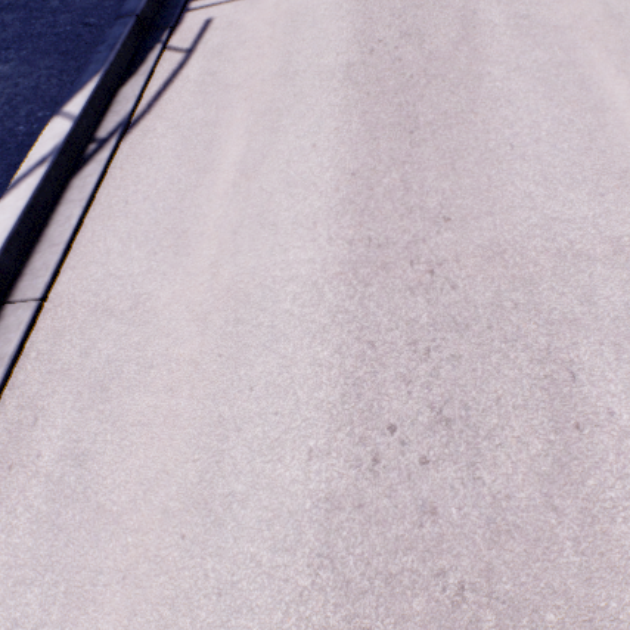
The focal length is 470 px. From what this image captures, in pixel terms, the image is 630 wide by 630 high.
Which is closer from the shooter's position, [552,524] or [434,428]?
[552,524]

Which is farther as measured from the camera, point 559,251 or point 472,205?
point 472,205

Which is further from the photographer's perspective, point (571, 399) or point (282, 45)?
point (282, 45)

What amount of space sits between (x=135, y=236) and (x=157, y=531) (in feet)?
9.24

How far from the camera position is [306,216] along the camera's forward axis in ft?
14.1

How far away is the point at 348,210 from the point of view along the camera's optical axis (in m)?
4.19

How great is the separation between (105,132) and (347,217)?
3.42 metres

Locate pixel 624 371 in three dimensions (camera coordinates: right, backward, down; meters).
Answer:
(1.90, -2.65, 0.34)

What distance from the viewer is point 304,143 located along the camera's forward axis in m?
4.97

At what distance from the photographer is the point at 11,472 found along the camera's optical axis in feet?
11.2

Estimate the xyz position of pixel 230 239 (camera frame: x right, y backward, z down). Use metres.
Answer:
(-0.70, -4.35, -0.64)

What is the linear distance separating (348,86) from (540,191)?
267cm

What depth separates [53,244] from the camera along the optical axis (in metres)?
4.83

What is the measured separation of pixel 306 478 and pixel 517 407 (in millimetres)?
1351

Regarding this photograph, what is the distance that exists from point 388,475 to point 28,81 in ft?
25.6

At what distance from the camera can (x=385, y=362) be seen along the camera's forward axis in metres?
3.15

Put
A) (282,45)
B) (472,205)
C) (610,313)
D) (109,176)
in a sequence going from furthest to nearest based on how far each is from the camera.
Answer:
(282,45) → (109,176) → (472,205) → (610,313)

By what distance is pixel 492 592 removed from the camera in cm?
216

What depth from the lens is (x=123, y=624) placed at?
259cm

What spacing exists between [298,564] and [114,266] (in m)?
3.16

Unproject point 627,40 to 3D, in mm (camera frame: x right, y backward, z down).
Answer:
(3196, -4694, -2778)

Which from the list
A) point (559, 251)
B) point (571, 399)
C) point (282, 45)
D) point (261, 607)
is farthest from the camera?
point (282, 45)

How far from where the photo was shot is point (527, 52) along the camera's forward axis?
5000 mm
